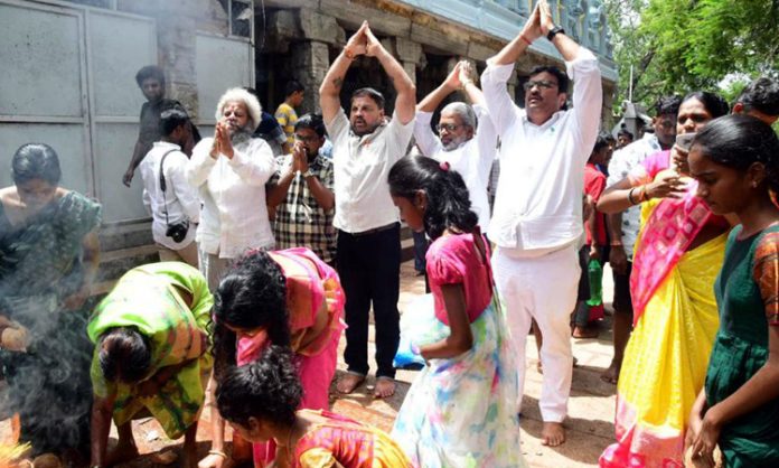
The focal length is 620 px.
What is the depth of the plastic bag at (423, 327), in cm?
244.5
